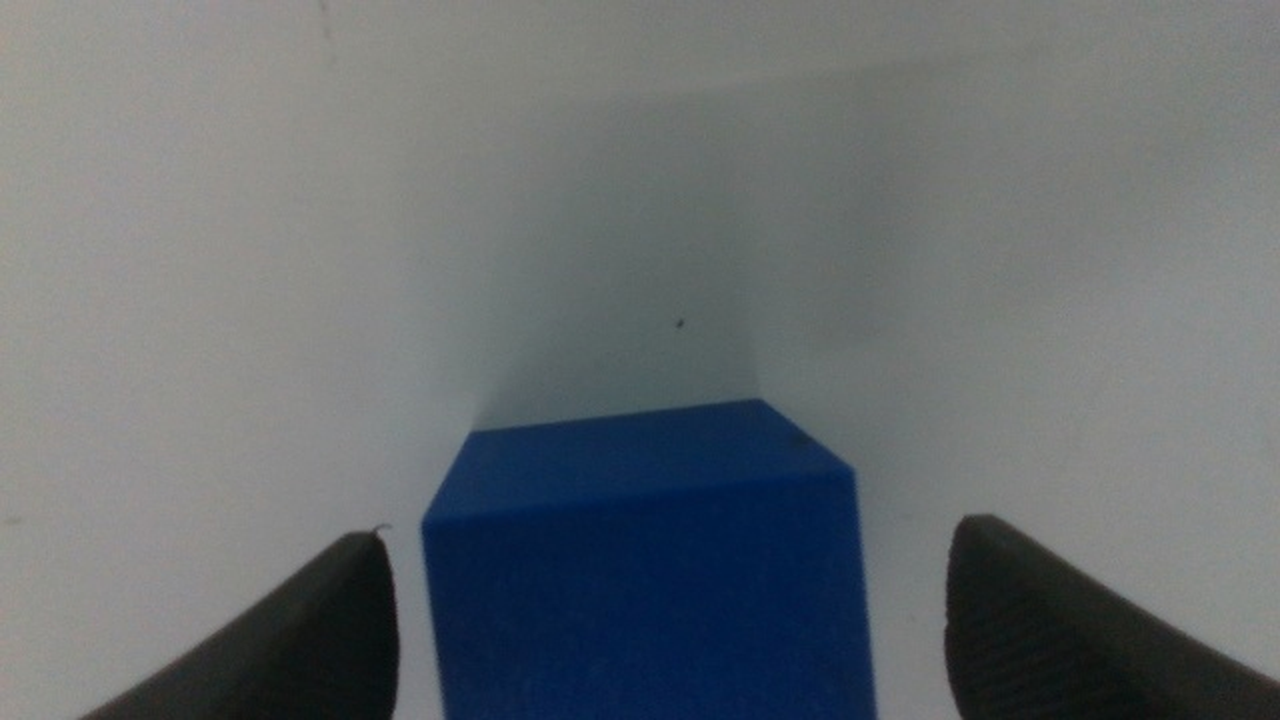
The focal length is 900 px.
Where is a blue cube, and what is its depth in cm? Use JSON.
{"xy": [643, 547], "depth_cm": 11.7}
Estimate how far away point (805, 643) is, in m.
0.120
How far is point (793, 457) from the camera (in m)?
0.131
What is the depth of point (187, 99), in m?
0.146
